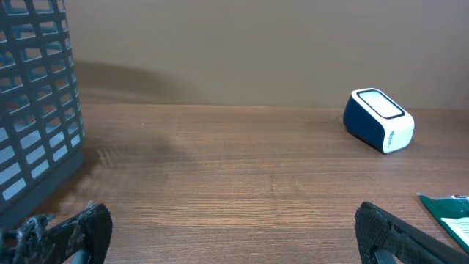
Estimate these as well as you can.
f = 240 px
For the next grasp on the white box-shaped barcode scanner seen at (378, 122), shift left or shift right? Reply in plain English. For alignment with the white box-shaped barcode scanner seen at (378, 122), the direction of travel is right.
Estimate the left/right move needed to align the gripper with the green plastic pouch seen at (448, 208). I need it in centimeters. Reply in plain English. Relative to the jaws, the side-to-side position of the green plastic pouch seen at (448, 208) is 30.0 centimeters right.
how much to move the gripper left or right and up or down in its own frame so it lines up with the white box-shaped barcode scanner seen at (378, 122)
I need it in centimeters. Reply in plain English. The in-plane displacement from the gripper axis to the white box-shaped barcode scanner seen at (378, 122) amounts to 26.3 centimeters right and 10.1 centimeters down.
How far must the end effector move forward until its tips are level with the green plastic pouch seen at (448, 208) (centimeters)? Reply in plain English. Moving straight along its axis, the tool tip reaches the level of the green plastic pouch seen at (448, 208) after 18.0 centimeters.
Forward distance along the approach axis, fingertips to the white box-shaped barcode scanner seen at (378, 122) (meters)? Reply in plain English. Moving straight along its axis, the tool tip reaches the level of the white box-shaped barcode scanner seen at (378, 122) after 0.328 meters.
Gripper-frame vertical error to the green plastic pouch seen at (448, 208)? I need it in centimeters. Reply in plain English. The gripper's vertical error to the green plastic pouch seen at (448, 208), expressed in its own frame, is 16.8 centimeters down.
